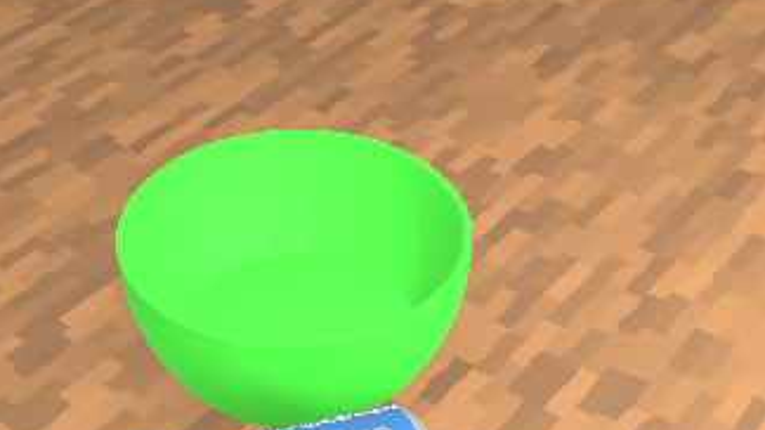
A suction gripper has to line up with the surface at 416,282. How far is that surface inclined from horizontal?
roughly 62°
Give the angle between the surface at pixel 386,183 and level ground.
roughly 82°
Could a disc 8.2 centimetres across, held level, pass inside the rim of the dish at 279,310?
yes
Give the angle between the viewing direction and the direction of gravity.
roughly 53°
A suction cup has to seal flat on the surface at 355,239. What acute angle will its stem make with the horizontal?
roughly 27°
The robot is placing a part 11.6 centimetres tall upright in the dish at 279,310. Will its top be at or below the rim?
no
